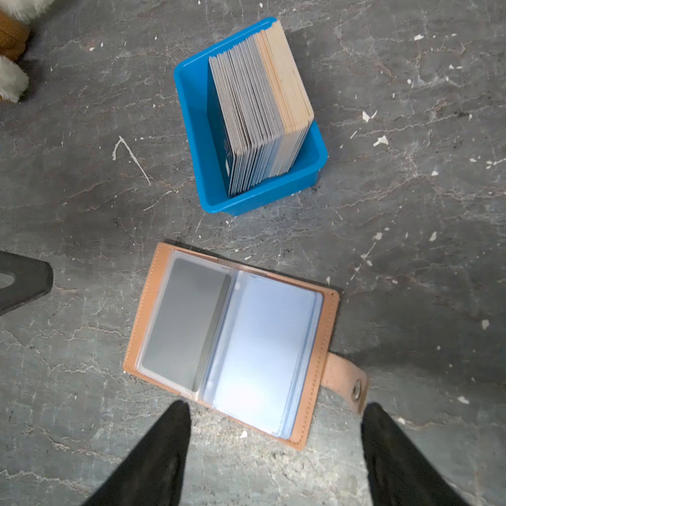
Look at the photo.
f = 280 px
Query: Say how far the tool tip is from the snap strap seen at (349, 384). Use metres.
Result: 0.114 m
